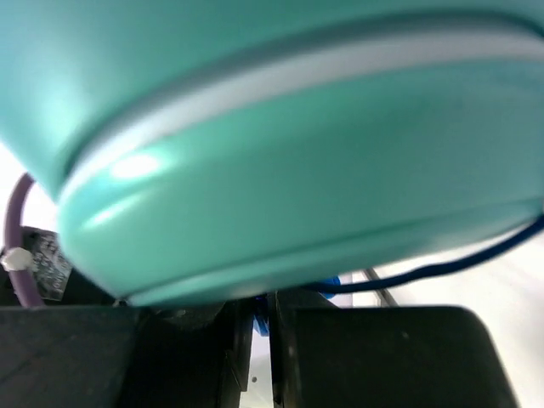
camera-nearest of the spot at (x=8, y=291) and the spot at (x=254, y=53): spot at (x=254, y=53)
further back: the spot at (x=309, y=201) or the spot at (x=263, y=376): spot at (x=263, y=376)
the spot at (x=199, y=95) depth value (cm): 4.6
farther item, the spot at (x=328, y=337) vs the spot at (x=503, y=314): spot at (x=503, y=314)
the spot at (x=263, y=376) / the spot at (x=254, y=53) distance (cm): 42.9
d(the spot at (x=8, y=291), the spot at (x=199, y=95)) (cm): 19.3
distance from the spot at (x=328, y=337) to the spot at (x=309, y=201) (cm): 2.3
